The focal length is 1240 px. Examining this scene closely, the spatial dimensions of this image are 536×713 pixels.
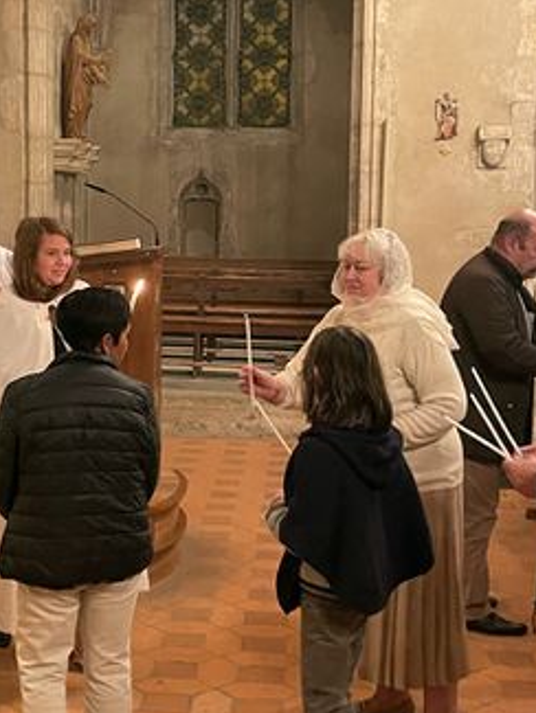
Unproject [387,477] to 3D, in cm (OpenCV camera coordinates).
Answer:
(29, 30, 314)

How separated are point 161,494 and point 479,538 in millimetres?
1672

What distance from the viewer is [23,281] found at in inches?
170

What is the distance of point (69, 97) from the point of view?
1319cm

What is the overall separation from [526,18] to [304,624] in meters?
7.07

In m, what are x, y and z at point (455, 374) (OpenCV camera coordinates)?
(0.54, 0.05, 3.72)

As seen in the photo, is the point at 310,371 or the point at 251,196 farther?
the point at 251,196

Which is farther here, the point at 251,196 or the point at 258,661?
the point at 251,196

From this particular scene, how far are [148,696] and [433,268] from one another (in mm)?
5679

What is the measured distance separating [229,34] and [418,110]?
6.70m

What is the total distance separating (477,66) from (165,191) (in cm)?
688

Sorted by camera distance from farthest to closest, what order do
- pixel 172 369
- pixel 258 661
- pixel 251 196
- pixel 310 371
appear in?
pixel 251 196, pixel 172 369, pixel 258 661, pixel 310 371

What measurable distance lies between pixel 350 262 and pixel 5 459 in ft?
3.98

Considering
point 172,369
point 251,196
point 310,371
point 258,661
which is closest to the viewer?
point 310,371

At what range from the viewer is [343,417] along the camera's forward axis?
3095 millimetres

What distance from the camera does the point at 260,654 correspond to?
195 inches

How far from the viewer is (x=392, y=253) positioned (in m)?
3.77

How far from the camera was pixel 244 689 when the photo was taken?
462cm

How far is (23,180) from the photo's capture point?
961cm

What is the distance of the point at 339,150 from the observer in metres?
15.6

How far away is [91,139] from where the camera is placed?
15556 millimetres

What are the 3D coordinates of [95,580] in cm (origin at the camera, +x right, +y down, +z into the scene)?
(-46, 59, 327)

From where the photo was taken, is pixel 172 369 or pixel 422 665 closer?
pixel 422 665
